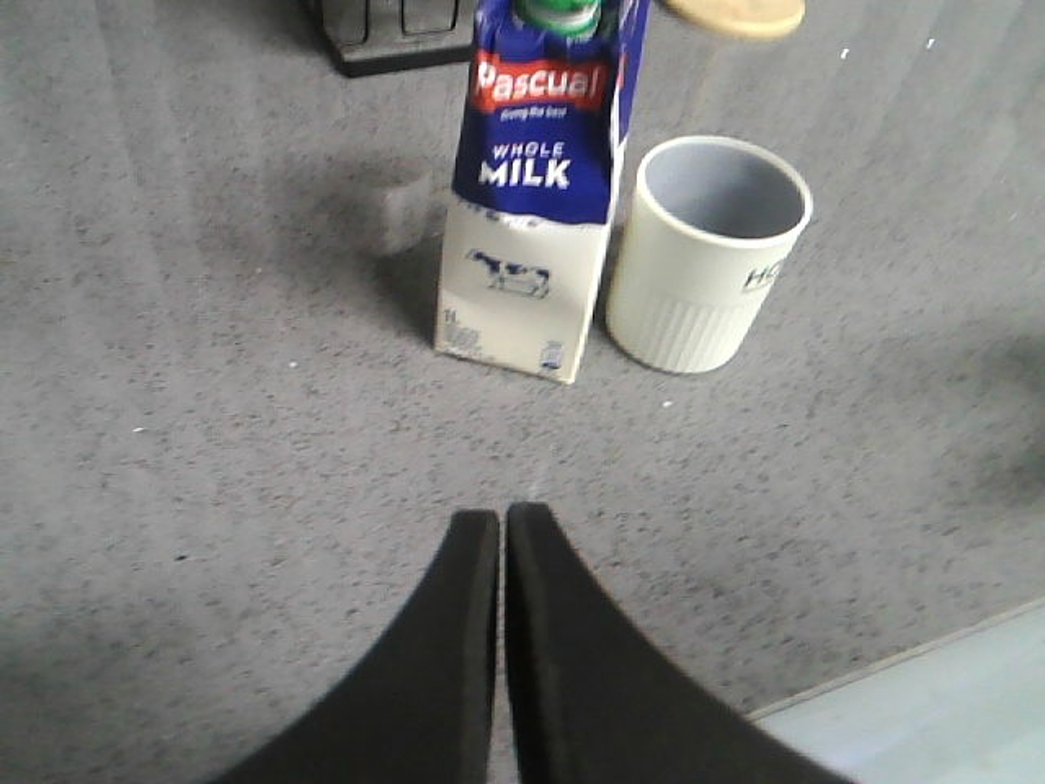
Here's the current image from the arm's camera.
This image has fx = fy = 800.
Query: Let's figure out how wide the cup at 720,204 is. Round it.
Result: I'd estimate 7 cm.
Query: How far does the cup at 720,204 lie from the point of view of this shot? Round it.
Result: Approximately 43 cm.
